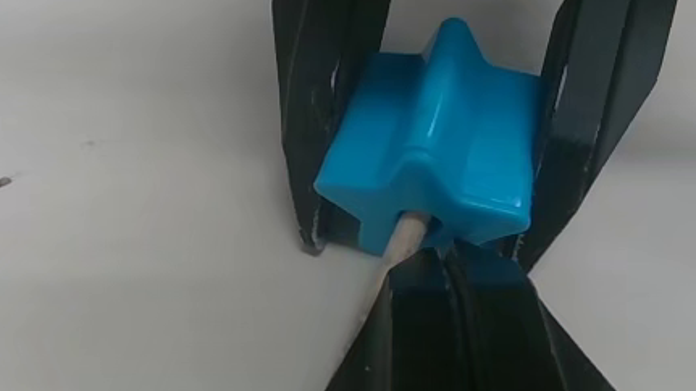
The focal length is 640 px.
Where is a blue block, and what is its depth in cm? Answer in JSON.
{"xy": [430, 154], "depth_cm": 8.8}
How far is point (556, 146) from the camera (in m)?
0.10
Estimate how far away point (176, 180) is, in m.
0.12
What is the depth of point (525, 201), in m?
0.09
